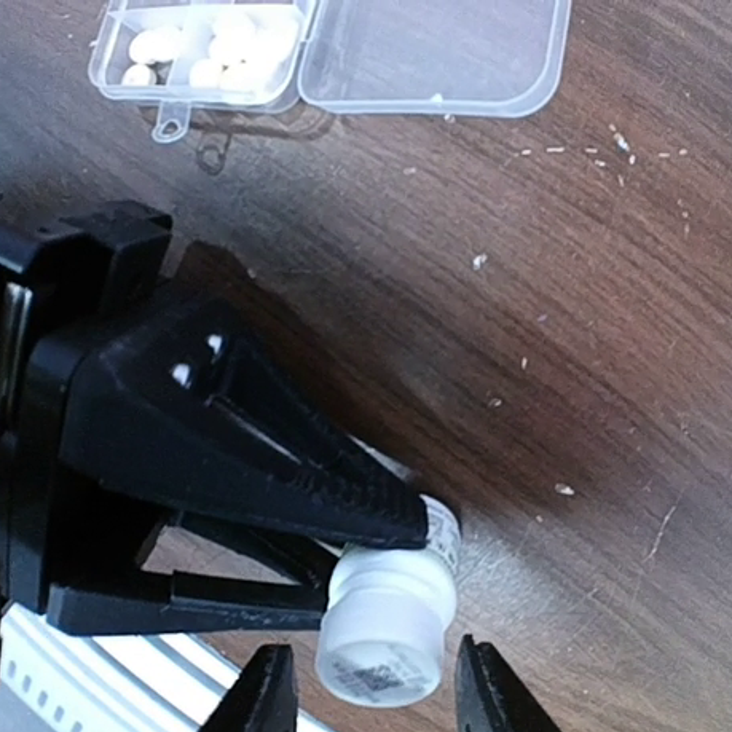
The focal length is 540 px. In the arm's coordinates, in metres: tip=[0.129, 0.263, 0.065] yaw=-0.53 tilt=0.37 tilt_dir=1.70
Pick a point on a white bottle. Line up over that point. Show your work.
White bottle: at (388, 617)
Going straight down, the gripper lands at: (377, 662)
Gap right in the image ≈ 0.001 m
Gap up in the image ≈ 0.008 m
Image right, in the arm's axes = (cos(yaw), sin(yaw)) = (cos(-0.53), sin(-0.53)) = (0.863, -0.506)
Image up, in the arm's axes = (-sin(yaw), cos(yaw)) = (0.506, 0.863)
Move = gap right × image right + gap up × image up = 0.001 × (0.863, -0.506) + 0.008 × (0.506, 0.863) = (0.005, 0.006) m
Goal = tip + move = (0.129, 0.263) + (0.005, 0.006) = (0.134, 0.269) m
Length of the move = √(0.005² + 0.006²) = 0.008 m
Already lined up (within 0.02 m)? 0.008 < 0.02, so yes
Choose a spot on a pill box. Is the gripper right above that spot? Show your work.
Pill box: at (367, 56)
Going straight down, the gripper lands at: (377, 662)
Gap right in the image ≈ -0.011 m
Gap up in the image ≈ 0.136 m
Image right, in the arm's axes = (cos(yaw), sin(yaw)) = (cos(-0.53), sin(-0.53)) = (0.863, -0.506)
Image up, in the arm's axes = (-sin(yaw), cos(yaw)) = (0.506, 0.863)
Move = gap right × image right + gap up × image up = -0.011 × (0.863, -0.506) + 0.136 × (0.506, 0.863) = (0.059, 0.123) m
Goal = tip + move = (0.129, 0.263) + (0.059, 0.123) = (0.188, 0.386) m
Length of the move = √(0.059² + 0.123²) = 0.136 m
Lined up (within 0.02 m)? 0.136 ≥ 0.02, so no
